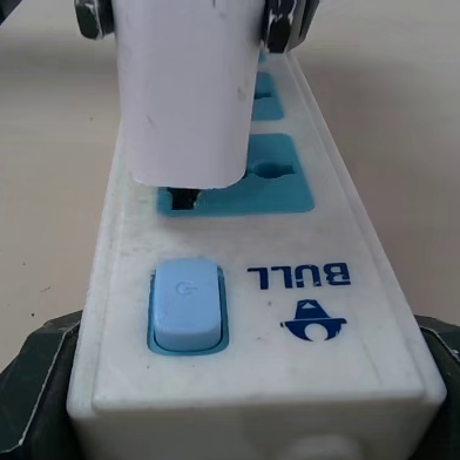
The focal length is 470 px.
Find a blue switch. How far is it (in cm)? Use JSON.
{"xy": [185, 305], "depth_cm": 7.3}
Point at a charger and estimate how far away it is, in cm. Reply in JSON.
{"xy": [184, 93], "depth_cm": 7.4}
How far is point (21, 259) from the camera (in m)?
0.138
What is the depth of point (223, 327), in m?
0.074
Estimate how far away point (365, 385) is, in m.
0.066
